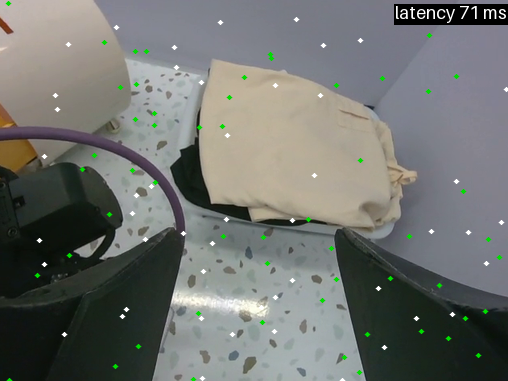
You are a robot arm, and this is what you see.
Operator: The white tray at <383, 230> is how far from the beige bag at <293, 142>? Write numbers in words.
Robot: nineteen centimetres
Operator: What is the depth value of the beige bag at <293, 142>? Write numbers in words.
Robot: forty-five centimetres
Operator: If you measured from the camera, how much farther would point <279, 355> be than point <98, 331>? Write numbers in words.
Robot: thirty-nine centimetres
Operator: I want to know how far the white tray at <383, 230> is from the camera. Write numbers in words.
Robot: forty-eight centimetres
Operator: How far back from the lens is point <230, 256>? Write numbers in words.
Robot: fifty-two centimetres
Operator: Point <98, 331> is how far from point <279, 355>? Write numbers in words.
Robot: forty-five centimetres
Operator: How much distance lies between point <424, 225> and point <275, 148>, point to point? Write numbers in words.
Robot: twenty-nine centimetres
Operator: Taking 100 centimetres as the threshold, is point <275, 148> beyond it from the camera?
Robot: no
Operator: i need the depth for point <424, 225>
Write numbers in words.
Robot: fifty-two centimetres
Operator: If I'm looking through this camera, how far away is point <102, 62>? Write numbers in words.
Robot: forty-three centimetres
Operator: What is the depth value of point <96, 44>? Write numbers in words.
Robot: forty-one centimetres
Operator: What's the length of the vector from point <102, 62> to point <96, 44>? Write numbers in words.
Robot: two centimetres
